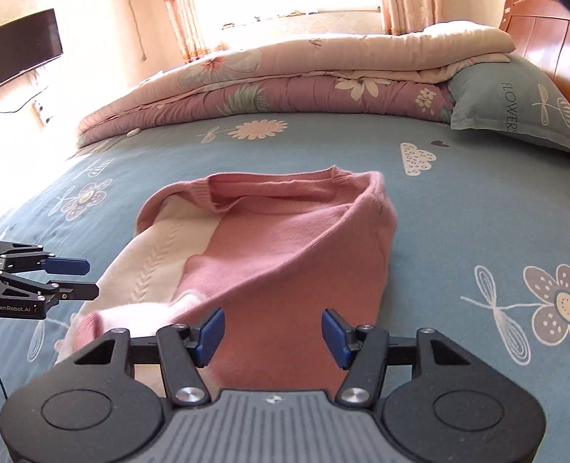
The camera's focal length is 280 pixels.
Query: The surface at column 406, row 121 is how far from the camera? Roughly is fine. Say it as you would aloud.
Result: Sixty-two centimetres
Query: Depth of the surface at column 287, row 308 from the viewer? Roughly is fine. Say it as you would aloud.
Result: Eighteen centimetres
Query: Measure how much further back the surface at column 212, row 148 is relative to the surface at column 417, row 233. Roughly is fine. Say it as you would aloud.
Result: Thirty centimetres
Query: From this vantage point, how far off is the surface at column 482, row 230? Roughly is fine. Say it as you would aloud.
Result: Thirty-one centimetres
